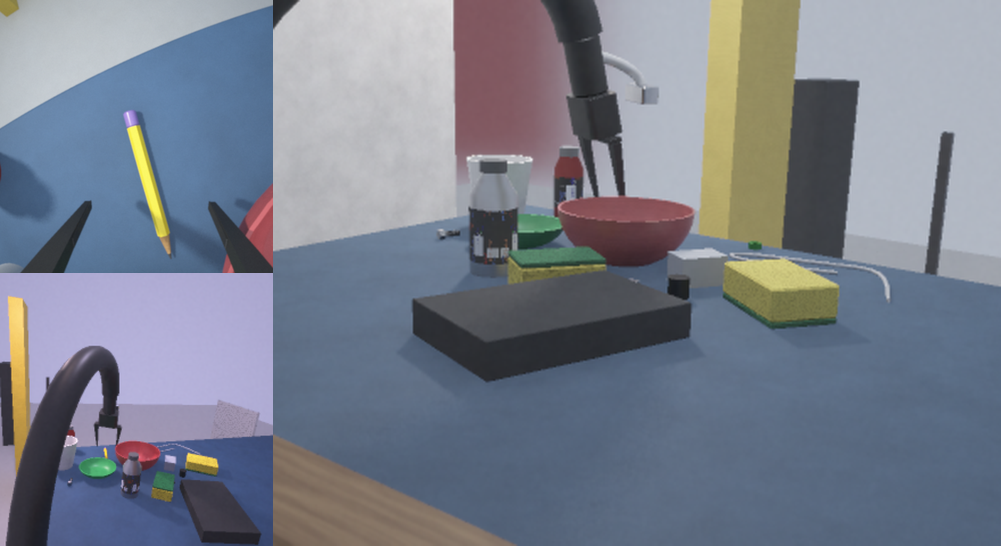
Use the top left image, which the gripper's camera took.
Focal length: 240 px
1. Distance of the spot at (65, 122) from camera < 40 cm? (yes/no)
Yes
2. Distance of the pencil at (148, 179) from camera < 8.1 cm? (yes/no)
No
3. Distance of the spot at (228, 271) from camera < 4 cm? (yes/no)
No
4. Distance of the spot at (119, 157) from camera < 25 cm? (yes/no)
Yes
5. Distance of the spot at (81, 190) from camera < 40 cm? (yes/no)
Yes
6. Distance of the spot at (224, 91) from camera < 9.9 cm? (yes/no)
No
